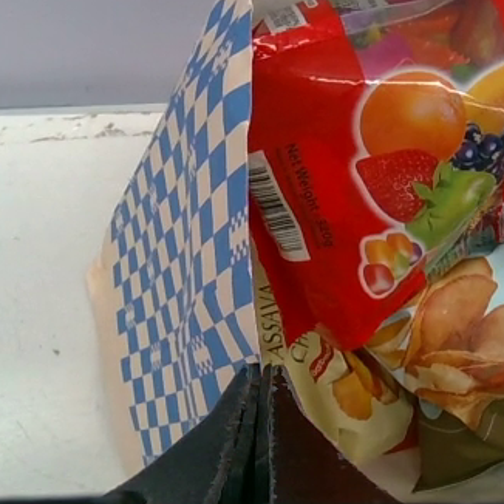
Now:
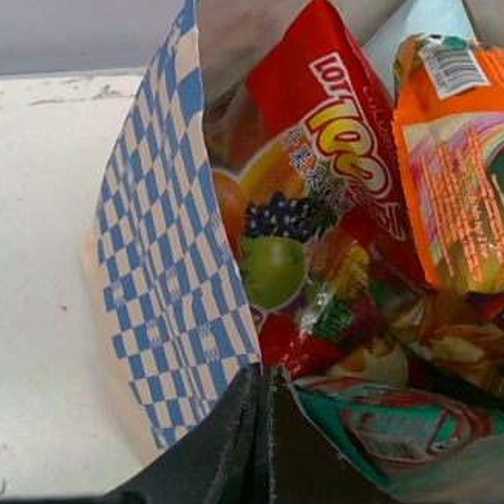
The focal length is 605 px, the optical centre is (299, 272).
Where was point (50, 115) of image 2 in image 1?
[51, 152]
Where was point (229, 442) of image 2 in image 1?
on the gripper
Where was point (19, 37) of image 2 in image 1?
[23, 74]
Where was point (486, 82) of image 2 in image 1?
moved
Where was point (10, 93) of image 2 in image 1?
[11, 129]
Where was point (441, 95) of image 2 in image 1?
moved
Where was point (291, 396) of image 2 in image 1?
on the gripper
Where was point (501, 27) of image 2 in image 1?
out of view
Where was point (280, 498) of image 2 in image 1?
on the gripper
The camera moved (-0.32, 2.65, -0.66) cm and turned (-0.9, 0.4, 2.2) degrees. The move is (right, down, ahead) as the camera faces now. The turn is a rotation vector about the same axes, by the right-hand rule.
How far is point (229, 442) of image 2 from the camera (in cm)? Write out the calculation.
In image 1: it moves with the camera, so can't triangulate
Depth by eye: about 9.4 cm
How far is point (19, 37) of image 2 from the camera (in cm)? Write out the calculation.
In image 1: (23, 74)
Lens distortion: small
Corrected for the turn = (23, 74) rotated by (0.9, -0.4, -2.2) degrees = (9, 74)
Parallax in y = 74 - 37 = 37 px
Pixels from centre = 74 - 272 = -198 px
Depth = (focal length * move down - pixels from centre * move ahead) / parallax = (605 * 2.65 - (-198) * (-0.66)) / 37 = (1603.25 - 130.68) / 37 = 1472.57 / 37 = 39.8 cm
